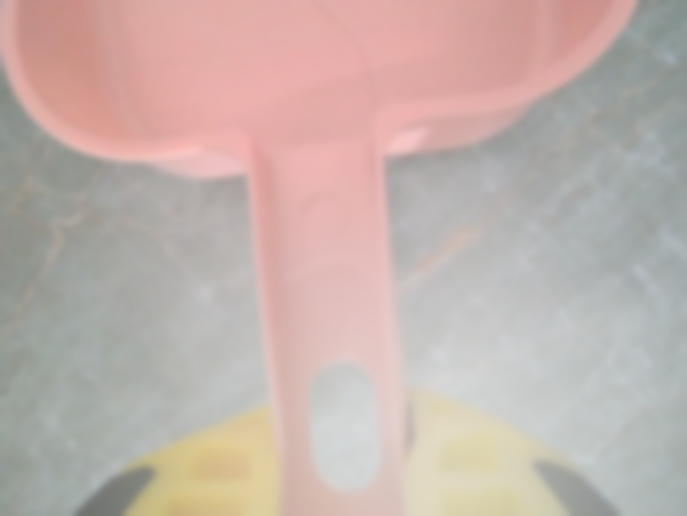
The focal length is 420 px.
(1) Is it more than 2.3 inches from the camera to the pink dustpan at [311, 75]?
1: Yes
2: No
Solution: 1
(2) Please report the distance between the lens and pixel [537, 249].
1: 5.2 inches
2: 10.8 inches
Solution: 1
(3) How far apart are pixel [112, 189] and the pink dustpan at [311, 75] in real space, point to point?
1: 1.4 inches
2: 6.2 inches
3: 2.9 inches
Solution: 3
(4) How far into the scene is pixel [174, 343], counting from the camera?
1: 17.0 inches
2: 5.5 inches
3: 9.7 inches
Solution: 2
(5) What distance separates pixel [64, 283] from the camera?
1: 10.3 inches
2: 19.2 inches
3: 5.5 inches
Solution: 3
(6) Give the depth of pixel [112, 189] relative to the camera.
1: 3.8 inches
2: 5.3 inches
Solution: 2
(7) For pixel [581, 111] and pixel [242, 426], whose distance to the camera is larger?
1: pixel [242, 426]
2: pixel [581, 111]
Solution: 2
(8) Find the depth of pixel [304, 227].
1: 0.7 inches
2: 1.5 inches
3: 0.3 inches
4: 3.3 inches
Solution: 4
